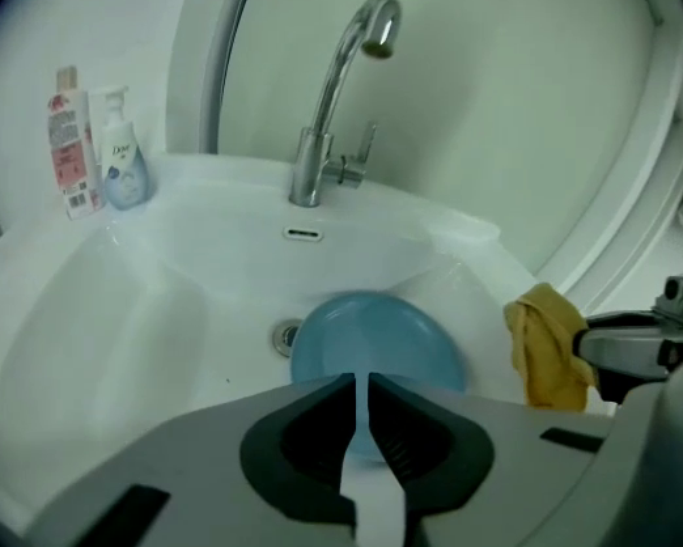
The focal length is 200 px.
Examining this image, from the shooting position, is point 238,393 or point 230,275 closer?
point 238,393

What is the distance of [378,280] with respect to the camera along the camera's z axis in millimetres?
343

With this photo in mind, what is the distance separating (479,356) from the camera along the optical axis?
0.264 metres

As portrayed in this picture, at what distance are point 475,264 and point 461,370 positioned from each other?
207 millimetres

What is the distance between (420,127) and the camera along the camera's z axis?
393mm

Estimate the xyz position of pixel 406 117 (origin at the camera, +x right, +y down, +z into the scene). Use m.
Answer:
(0.144, -0.368, 0.377)

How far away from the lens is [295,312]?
31.4cm

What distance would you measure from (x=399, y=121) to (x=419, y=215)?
23.9cm

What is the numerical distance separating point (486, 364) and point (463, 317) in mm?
90

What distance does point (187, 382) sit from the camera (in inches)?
7.85

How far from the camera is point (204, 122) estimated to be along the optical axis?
0.326 m

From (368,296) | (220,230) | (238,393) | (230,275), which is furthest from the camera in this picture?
(368,296)

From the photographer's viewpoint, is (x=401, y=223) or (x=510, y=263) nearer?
(x=401, y=223)

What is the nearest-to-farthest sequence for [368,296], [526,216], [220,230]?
[220,230]
[368,296]
[526,216]

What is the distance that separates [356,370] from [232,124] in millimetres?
553

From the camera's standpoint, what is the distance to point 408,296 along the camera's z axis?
363 mm

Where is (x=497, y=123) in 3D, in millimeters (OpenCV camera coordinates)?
(419, -418, 370)

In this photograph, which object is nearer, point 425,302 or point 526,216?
point 425,302

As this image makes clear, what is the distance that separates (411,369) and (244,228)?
324mm

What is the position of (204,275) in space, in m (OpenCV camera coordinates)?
(-0.212, 0.003, 0.278)

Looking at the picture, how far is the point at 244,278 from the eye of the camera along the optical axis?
0.962ft

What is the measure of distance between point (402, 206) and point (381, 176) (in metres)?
0.158

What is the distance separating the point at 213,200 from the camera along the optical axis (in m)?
0.250
